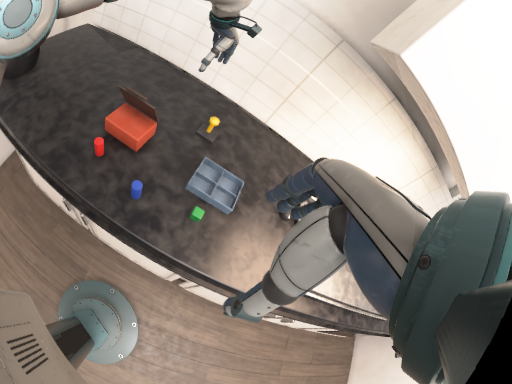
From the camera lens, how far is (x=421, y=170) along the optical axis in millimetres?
835

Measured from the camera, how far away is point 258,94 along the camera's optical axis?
2.703 ft

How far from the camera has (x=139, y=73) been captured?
2.173 feet

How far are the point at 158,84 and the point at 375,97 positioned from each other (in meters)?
0.895

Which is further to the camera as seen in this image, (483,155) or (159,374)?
(159,374)

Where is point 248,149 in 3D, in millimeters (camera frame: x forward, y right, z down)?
(801, -30, -169)

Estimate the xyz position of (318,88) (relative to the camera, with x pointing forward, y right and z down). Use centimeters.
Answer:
(73.4, 25.5, -42.2)

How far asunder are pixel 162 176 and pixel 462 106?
765 millimetres

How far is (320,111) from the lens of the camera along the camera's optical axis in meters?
0.807

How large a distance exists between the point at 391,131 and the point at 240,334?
1611mm

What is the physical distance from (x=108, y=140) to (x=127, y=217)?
25.1cm

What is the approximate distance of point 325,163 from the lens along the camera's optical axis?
0.112m

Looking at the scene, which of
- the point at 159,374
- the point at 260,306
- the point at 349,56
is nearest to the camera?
the point at 260,306

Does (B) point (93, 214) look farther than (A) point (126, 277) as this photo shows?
No

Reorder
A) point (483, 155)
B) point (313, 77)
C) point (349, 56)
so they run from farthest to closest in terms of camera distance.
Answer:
point (313, 77)
point (349, 56)
point (483, 155)

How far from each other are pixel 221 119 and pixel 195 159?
26.0 centimetres

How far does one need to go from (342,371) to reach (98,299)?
241.0cm

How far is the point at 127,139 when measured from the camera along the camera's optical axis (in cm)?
48.9

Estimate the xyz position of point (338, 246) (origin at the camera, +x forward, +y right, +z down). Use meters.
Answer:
(0.076, 0.033, 0.022)

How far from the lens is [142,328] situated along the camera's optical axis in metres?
0.947

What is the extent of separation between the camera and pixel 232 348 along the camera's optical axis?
1180 millimetres

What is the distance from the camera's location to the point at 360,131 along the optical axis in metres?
0.815

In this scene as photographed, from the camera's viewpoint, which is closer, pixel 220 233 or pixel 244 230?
pixel 220 233
